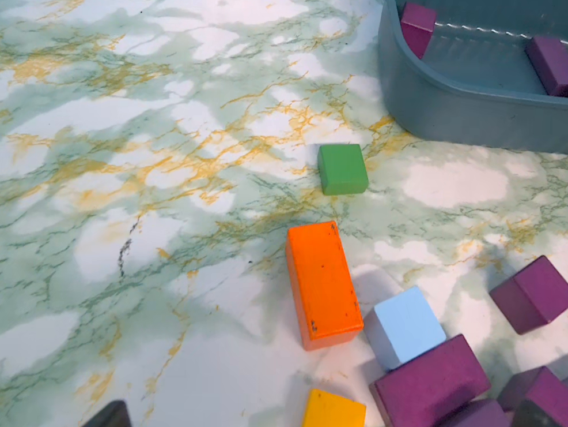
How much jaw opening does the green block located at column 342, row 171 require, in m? Something like 0.032m.
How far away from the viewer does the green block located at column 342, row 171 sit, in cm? 26.5cm, roughly.
